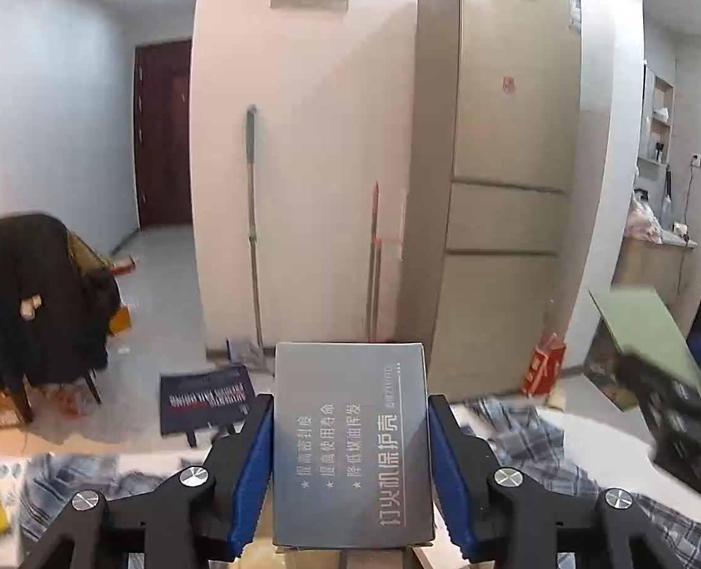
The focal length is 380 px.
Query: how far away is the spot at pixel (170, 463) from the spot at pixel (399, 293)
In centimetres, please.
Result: 150.1
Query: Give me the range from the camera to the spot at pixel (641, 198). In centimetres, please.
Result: 163.7
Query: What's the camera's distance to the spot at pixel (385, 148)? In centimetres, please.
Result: 155.9
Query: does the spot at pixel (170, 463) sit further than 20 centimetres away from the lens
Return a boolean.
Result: true
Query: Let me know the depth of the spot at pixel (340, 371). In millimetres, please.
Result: 118
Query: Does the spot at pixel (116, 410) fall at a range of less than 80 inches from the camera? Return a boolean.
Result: true
